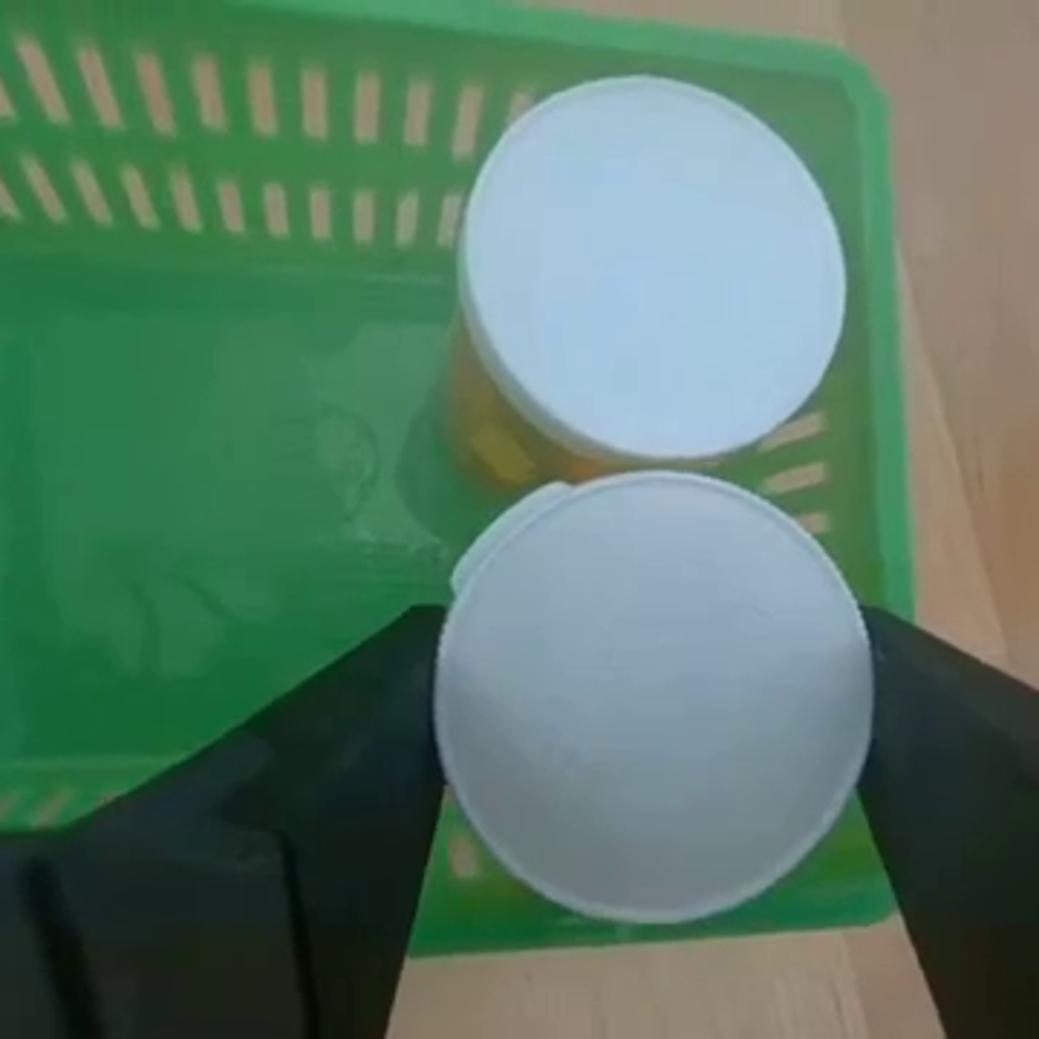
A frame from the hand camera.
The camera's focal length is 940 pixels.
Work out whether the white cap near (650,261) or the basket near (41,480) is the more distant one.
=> The basket sits farther back.
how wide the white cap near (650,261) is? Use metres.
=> I'd put it at 0.044 m.
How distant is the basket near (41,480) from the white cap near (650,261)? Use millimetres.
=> Around 105 mm, point to point.
